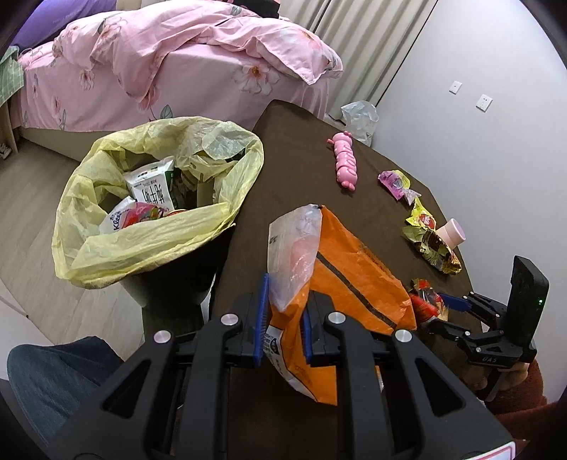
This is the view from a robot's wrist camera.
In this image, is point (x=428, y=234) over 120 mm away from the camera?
yes
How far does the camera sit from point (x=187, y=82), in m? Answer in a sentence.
The estimated depth of point (x=187, y=82) from the camera is 0.414 m.
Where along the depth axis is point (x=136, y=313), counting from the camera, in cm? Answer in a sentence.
Point (x=136, y=313) lies at roughly 53.1 cm from the camera.
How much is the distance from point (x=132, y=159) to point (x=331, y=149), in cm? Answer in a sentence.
distance from point (x=132, y=159) to point (x=331, y=149) is roughly 32.3 cm
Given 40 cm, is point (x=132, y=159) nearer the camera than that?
yes
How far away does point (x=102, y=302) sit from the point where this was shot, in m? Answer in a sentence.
In camera coordinates, point (x=102, y=302) has a depth of 0.481 m.
